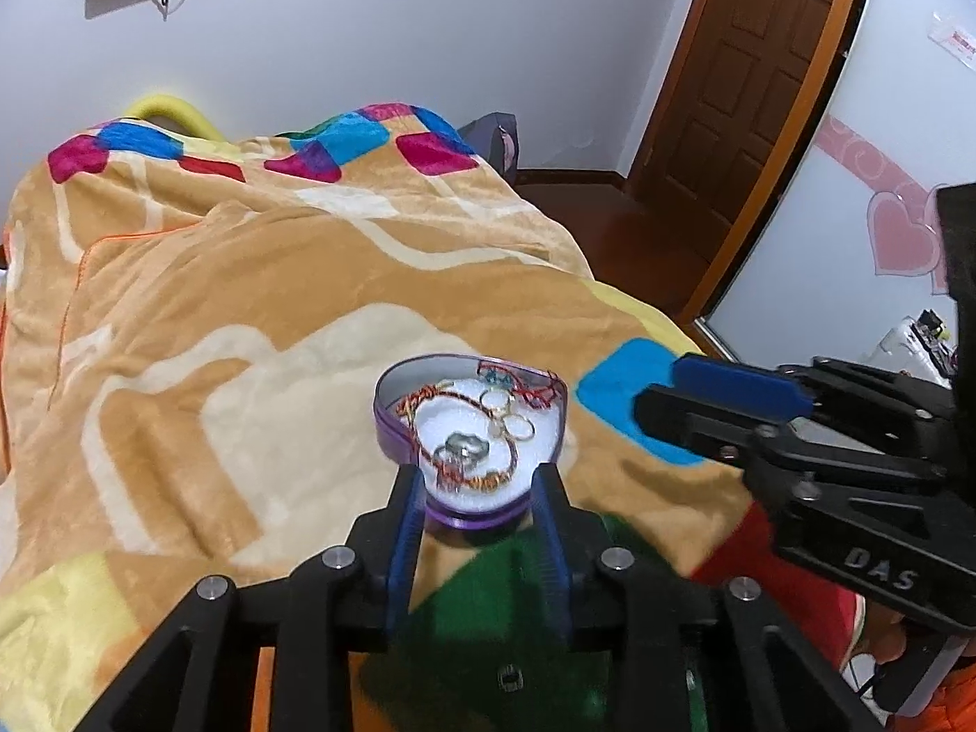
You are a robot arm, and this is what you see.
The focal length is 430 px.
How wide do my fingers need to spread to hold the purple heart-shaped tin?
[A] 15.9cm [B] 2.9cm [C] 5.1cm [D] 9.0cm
[D]
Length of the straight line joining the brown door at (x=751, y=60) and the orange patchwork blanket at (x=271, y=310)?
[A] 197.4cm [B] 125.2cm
[A]
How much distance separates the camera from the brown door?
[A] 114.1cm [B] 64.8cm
[A]
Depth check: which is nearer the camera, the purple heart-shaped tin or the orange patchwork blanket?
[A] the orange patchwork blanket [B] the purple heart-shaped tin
[B]
